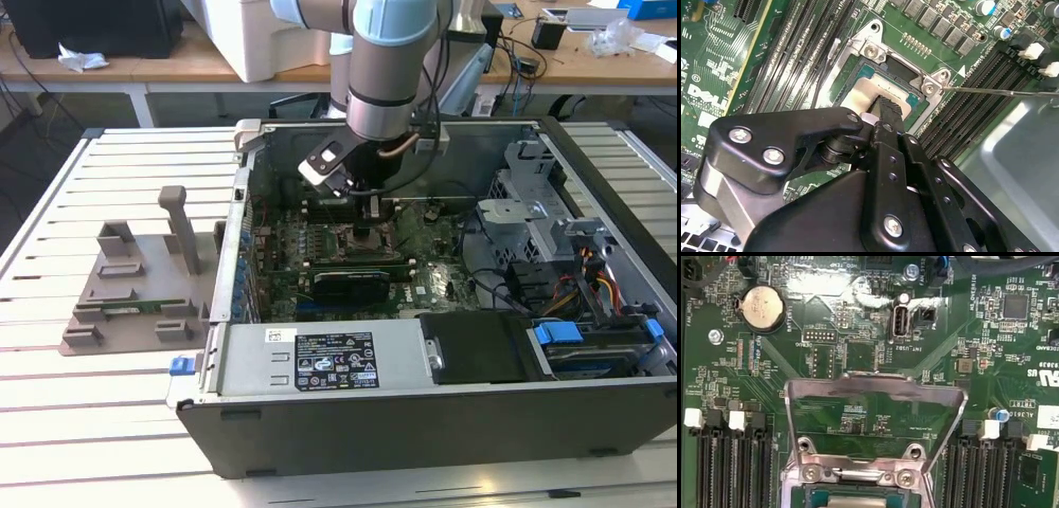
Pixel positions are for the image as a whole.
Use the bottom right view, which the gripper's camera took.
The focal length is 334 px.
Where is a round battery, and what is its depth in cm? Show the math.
Pixel: (762, 308)
Edge pixels: (745, 289), (779, 326)
Apparent size = √((779 − 745)² + (326 − 289)²) = 50 px
Real size ≈ 2.4 cm
Depth = focal length × real size / apparent size = 334 × 2.4 / 50 = 16.0 cm
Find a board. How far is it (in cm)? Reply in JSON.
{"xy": [839, 356], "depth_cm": 16.5}
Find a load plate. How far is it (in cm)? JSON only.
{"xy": [873, 411], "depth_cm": 16.7}
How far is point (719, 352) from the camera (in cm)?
16.6
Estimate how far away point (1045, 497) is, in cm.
13.9
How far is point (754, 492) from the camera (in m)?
0.169
